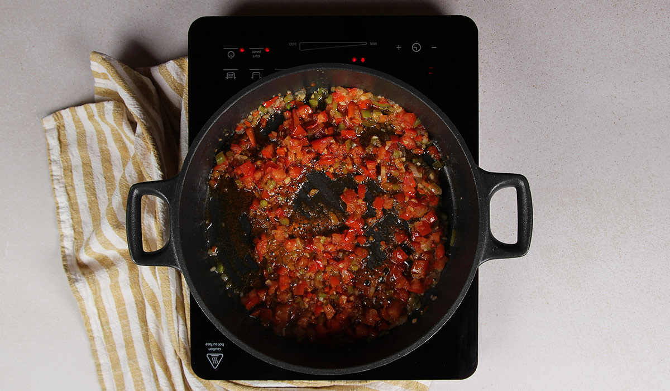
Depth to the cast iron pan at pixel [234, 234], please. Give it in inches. 22.5 inches
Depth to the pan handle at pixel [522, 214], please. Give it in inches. 19.2 inches
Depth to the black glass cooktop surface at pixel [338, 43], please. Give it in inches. 21.7 inches
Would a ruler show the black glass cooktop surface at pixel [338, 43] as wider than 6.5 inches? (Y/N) Y
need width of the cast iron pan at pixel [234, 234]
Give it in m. 0.402 meters
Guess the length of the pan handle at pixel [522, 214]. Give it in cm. 7.5 centimeters
